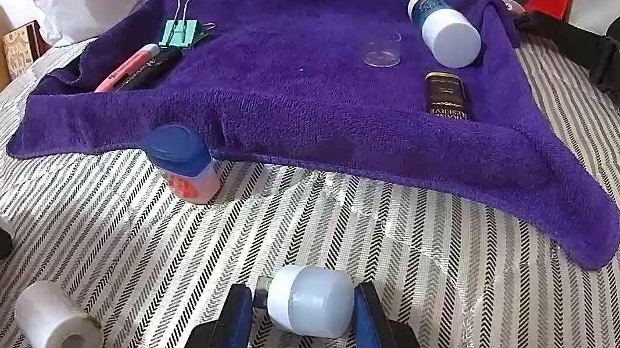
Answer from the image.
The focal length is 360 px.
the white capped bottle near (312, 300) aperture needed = 0.029 m
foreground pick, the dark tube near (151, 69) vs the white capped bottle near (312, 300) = The white capped bottle
